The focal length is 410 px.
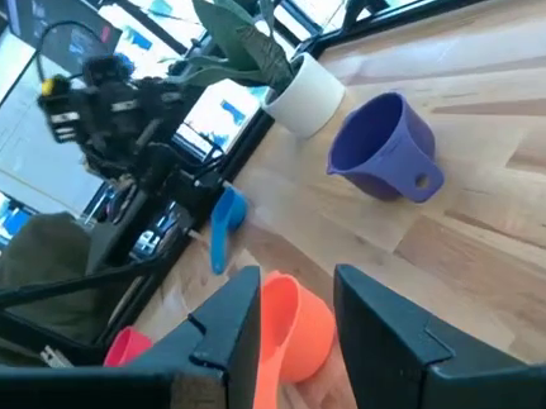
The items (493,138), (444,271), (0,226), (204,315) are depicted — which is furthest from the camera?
(0,226)

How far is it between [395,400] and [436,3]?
524mm

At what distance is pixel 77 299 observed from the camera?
1387mm

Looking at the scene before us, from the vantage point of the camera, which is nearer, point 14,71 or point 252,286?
point 252,286

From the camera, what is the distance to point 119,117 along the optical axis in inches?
21.25

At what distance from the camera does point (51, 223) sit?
150.4 centimetres

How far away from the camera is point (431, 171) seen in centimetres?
27.9

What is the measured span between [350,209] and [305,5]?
10.926 ft

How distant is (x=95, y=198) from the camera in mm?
3286

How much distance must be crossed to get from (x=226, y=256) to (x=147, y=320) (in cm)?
22.5

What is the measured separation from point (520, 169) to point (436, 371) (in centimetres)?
26.6

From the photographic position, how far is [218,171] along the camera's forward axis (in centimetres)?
79.0

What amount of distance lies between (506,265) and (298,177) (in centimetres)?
32.5

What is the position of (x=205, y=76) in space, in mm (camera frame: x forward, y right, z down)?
(533, -87, -166)

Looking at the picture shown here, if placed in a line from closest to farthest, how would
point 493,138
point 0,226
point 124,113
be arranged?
point 493,138 < point 124,113 < point 0,226

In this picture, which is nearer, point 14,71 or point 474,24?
point 474,24

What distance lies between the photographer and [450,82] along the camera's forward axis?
39.4 cm

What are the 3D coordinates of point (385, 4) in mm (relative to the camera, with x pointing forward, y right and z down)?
(635, 172, -307)

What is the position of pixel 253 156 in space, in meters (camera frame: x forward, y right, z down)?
(0.740, -0.034, -0.086)

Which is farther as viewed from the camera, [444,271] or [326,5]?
[326,5]

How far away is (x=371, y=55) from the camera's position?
577mm

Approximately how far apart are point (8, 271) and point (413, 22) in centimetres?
151.0

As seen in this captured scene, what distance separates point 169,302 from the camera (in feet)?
2.20
